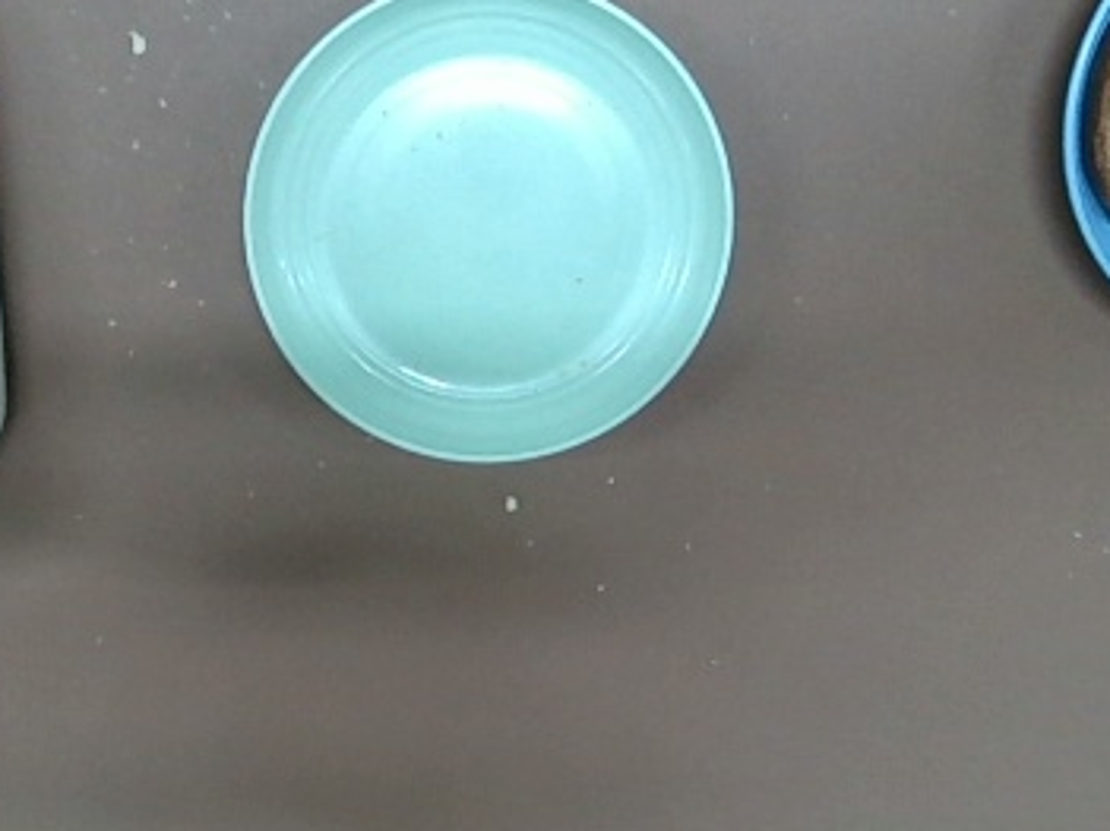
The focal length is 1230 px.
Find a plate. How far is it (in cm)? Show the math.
Location: (491, 197)
Opposite edges: (245, 218), (732, 218)
Size in pixels = 732 - 245 = 487 px
True size ≈ 19.9 cm
Depth = focal length * true size / size in pixels = 1230 * 19.9 / 487 = 50.3 cm
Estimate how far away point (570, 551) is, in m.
0.560
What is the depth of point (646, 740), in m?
0.584
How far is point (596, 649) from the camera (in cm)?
57.2
